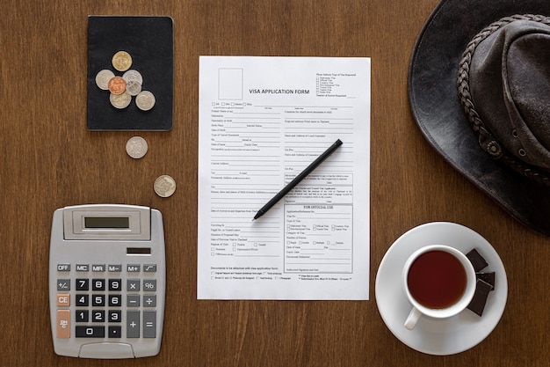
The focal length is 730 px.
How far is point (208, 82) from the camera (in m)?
0.89
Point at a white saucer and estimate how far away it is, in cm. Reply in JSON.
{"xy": [428, 327], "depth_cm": 85.5}
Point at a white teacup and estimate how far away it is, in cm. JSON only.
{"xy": [437, 282], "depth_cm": 84.2}
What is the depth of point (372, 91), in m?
0.89
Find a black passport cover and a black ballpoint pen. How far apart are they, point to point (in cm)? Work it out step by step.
Black passport cover: at (143, 60), depth ≈ 88.0 cm
Black ballpoint pen: at (298, 179), depth ≈ 88.2 cm
Gap across the image ≈ 23.6 cm
Depth gap = 88.2 - 88.0 = 0.2 cm
Distance = sqrt(gap across the image^2 + depth gap^2) = sqrt(23.6^2 + 0.2^2) = 23.6 cm
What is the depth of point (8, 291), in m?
0.89
